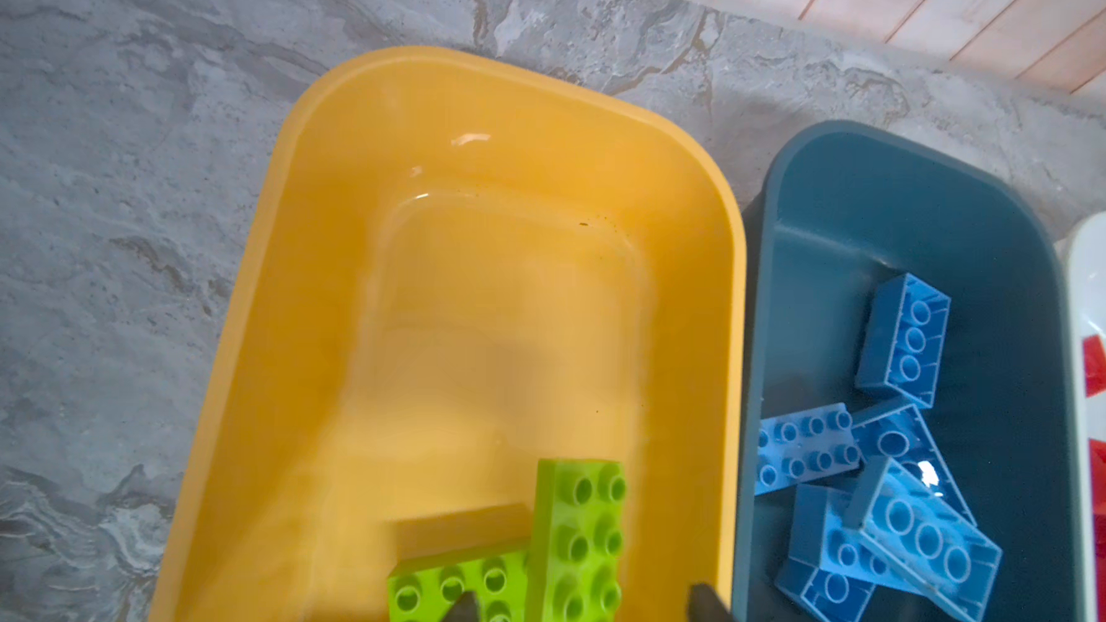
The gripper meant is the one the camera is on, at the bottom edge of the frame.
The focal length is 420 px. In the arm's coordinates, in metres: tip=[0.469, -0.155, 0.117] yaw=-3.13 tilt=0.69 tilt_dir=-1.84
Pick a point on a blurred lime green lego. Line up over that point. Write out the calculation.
Blurred lime green lego: at (575, 577)
Going straight down, the gripper lands at: (546, 563)
Error right in the picture ~ 0.011 m
Error up in the picture ~ -0.005 m
Picture right, in the arm's axes = (cos(yaw), sin(yaw)) = (cos(-3.13), sin(-3.13)) = (-1.000, -0.012)
Picture up, in the arm's axes = (-sin(yaw), cos(yaw)) = (0.012, -1.000)
Move = error right * picture right + error up * picture up = 0.011 * (-1.000, -0.012) + (-0.005) * (0.012, -1.000) = (-0.011, 0.005) m
Target = tip + move = (0.469, -0.155) + (-0.011, 0.005) = (0.458, -0.150) m
Distance to move = sqrt((-0.011)**2 + 0.005**2) = 0.012 m
Lined up before the move (within 0.02 m)? 0.012 < 0.02, so yes
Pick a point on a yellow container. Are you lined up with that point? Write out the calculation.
Yellow container: at (451, 74)
Going straight down, the gripper lands at: (546, 563)
Error right in the picture ~ -0.038 m
Error up in the picture ~ 0.158 m
Picture right, in the arm's axes = (cos(yaw), sin(yaw)) = (cos(-3.13), sin(-3.13)) = (-1.000, -0.012)
Picture up, in the arm's axes = (-sin(yaw), cos(yaw)) = (0.012, -1.000)
Move = error right * picture right + error up * picture up = -0.038 * (-1.000, -0.012) + 0.158 * (0.012, -1.000) = (0.040, -0.158) m
Target = tip + move = (0.469, -0.155) + (0.040, -0.158) = (0.509, -0.313) m
Distance to move = sqrt(0.040**2 + (-0.158)**2) = 0.163 m
Lined up (within 0.02 m)? 0.163 >= 0.02, so no
